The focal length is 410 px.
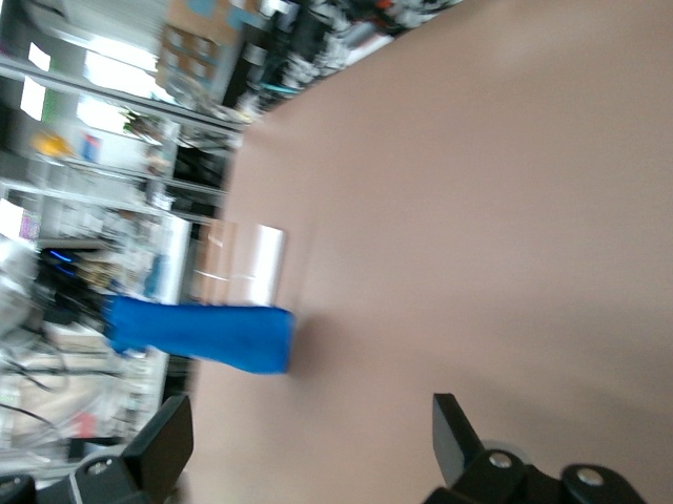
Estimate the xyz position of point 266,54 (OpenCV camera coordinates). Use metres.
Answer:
(-0.166, -0.457, 0.925)

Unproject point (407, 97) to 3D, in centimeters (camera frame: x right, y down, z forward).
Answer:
(9.1, -20.9, 54.1)

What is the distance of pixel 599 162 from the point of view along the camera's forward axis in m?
0.311

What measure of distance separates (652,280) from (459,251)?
0.172m

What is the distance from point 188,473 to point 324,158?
96.3 centimetres

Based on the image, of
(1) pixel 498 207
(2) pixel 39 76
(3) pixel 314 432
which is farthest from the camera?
(2) pixel 39 76

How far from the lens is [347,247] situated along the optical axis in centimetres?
61.1

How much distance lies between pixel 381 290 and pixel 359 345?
83 mm

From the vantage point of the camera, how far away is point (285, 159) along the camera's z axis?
2.988 ft

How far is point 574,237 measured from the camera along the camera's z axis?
317 millimetres

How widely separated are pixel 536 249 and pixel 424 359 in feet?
0.546

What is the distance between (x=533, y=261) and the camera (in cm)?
34.4

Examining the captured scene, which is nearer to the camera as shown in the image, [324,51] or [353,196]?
[353,196]

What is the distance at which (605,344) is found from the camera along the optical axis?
28.9 centimetres

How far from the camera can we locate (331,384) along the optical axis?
0.578 metres

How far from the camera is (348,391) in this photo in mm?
541

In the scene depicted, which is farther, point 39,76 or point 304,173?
point 39,76

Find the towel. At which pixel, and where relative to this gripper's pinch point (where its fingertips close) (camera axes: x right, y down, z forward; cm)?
[206, 334], offset (-17.9, 5.6, 41.8)
